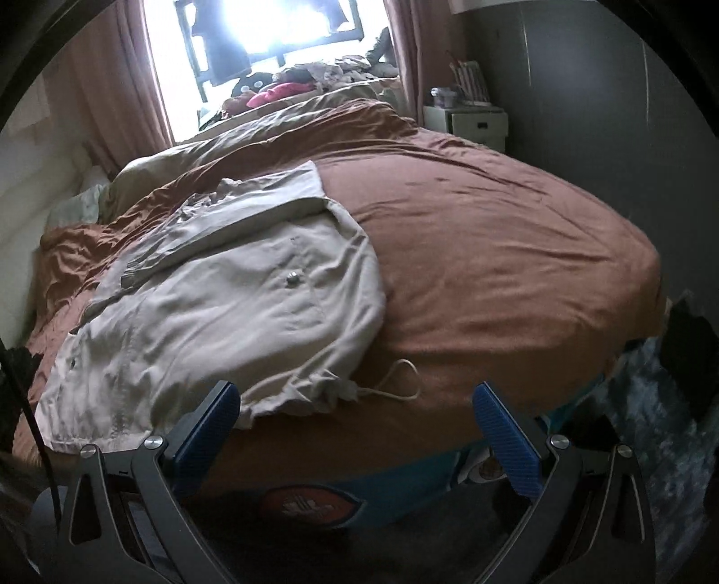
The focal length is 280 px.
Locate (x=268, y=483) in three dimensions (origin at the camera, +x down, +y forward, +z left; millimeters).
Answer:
(138, 172, 66)

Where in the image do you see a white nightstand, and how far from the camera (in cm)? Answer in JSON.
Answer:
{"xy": [468, 121], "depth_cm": 117.7}

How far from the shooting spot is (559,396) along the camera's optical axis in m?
0.18

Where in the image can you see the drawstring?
(400, 382)

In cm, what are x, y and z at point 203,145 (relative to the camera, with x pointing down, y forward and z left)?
(-66.1, 93.1, 64.7)

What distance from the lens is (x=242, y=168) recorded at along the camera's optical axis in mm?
757

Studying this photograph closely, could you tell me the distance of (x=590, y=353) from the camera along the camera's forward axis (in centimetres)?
17.4

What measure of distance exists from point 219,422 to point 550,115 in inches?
68.59

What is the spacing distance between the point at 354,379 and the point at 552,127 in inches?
65.07

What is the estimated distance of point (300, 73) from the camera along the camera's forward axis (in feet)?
4.28

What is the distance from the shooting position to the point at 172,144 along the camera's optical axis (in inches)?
46.96

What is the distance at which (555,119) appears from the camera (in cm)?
96.0

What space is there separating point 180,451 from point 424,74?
1815mm

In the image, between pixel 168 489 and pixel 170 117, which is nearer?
pixel 168 489

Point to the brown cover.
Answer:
(494, 252)

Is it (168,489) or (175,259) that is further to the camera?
(175,259)

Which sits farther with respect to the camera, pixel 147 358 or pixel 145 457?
pixel 147 358

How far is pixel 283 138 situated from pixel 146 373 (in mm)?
766

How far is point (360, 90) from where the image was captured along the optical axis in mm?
901

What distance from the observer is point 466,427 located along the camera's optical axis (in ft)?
0.56
